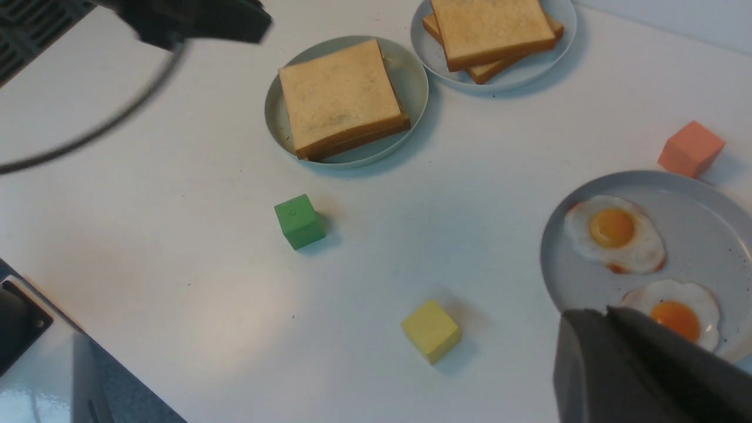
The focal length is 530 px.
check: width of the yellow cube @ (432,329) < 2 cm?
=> No
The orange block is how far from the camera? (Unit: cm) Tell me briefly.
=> Around 47.5 cm.
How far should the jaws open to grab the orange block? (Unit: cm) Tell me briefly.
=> roughly 4.2 cm
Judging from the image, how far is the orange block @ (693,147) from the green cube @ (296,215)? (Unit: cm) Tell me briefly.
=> Roughly 36.5 cm in a straight line.
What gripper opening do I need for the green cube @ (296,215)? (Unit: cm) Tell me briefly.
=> 3.6 cm wide.
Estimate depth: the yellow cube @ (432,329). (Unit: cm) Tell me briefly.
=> 43.4 cm, roughly.
